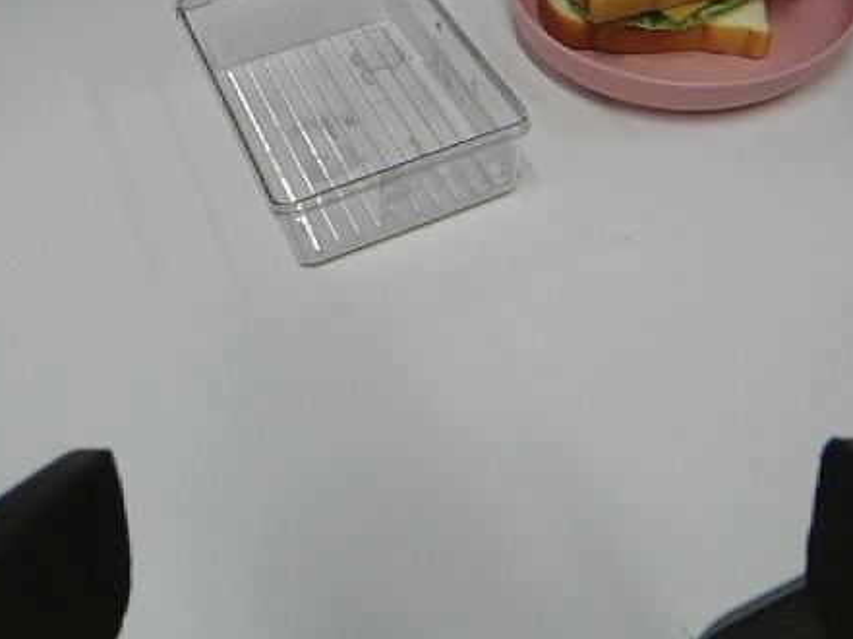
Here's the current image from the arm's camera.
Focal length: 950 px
For alignment with the box near x=378, y=126, what lateral step should the arm take?
Answer: The TCP must translate sideways to align with the box near x=378, y=126, by 4.4 cm left.
how far ahead along the gripper direction is the box near x=378, y=126
Answer: In the pointing direction, the distance still to close between the jaws and the box near x=378, y=126 is 42.9 cm.
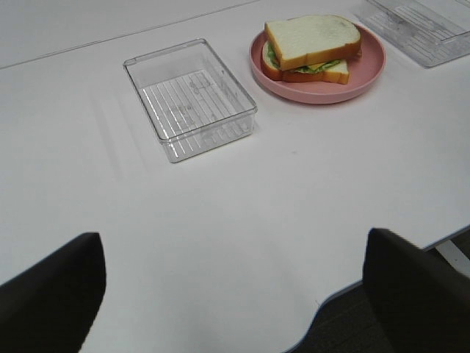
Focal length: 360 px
For alignment with the box near x=198, y=107, what lateral step should the arm take?
Answer: The TCP must translate sideways to align with the box near x=198, y=107, by 4.6 cm left.
how far ahead along the gripper direction is the box near x=198, y=107
Answer: In the pointing direction, the distance still to close between the jaws and the box near x=198, y=107 is 43.5 cm.
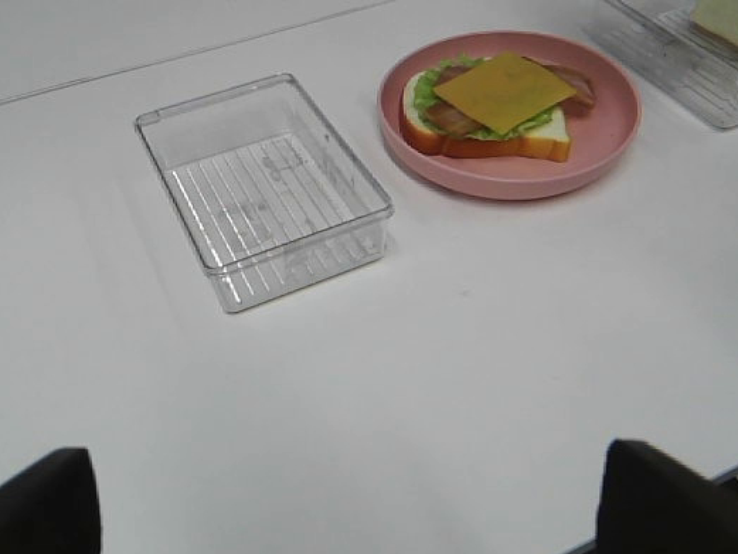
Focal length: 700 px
For alignment with the box near x=282, y=211, what lateral step should the arm take?
Answer: The TCP must translate sideways to align with the box near x=282, y=211, by 4.4 cm left.
how far ahead along the gripper direction is the box near x=282, y=211
Answer: In the pointing direction, the distance still to close between the jaws and the box near x=282, y=211 is 42.9 cm.
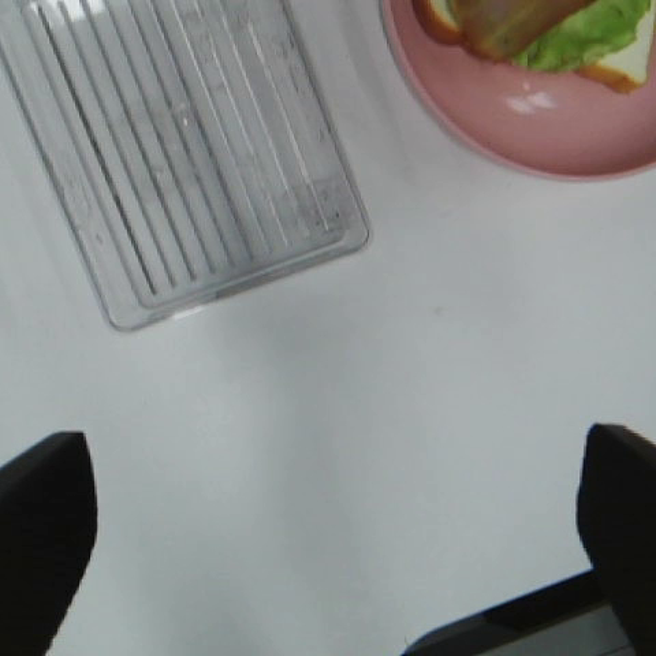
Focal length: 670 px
For alignment with the plate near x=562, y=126, what lateral step should the arm take?
Answer: The TCP must translate sideways to align with the plate, by 12.8 cm right.
how far ahead along the gripper direction is the plate
Answer: In the pointing direction, the distance still to close between the jaws and the plate is 27.9 cm.
